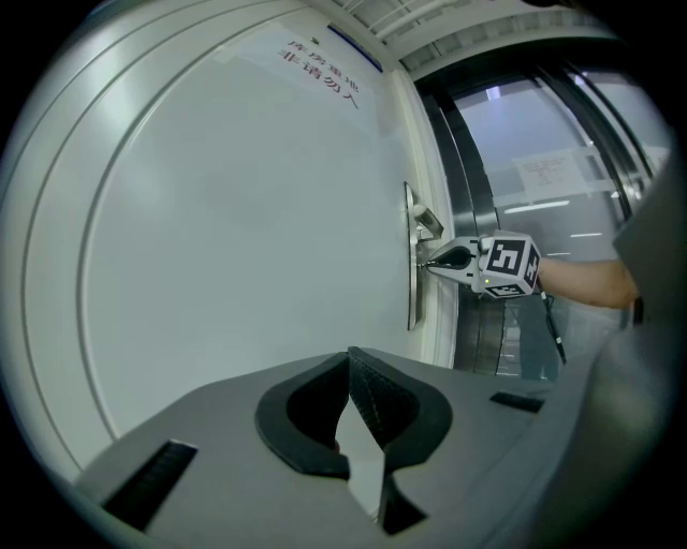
The spot at pixel x=234, y=211 is at a depth of five inches.
Between the spot at pixel x=257, y=353 and the spot at pixel x=213, y=367, the one more in the foreground is the spot at pixel x=213, y=367.
Measured from the camera, the farther of the spot at pixel x=483, y=242 and the spot at pixel x=256, y=213 is the spot at pixel x=483, y=242.
The picture puts the spot at pixel x=365, y=256 at a depth of nine inches.
